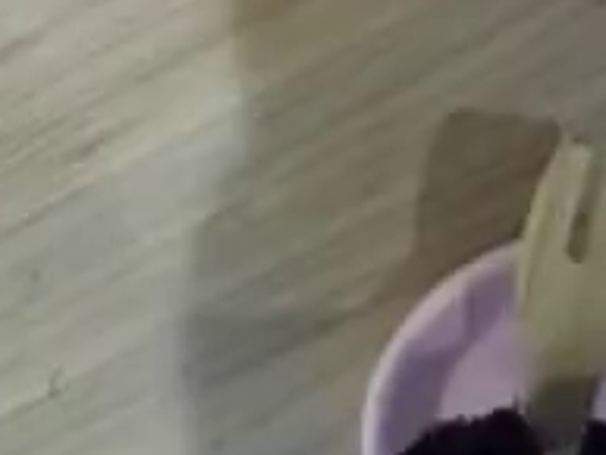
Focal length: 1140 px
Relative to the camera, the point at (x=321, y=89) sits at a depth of 7.9 inches.
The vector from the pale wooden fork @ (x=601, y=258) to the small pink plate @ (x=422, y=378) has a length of 1.5 inches.
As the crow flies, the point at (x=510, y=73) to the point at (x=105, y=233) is 3.0 inches.
